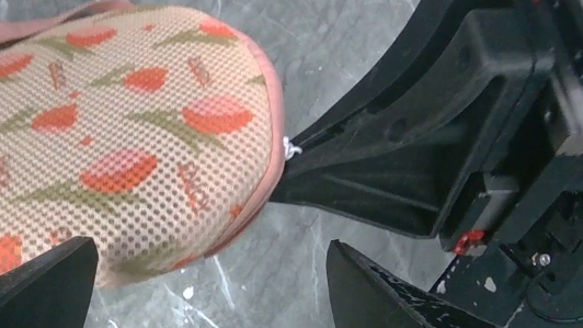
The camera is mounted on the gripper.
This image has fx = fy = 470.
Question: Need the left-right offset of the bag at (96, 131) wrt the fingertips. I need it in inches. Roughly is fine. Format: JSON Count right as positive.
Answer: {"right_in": -2}

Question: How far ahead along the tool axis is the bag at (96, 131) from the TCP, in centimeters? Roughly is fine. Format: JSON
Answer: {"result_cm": 6}

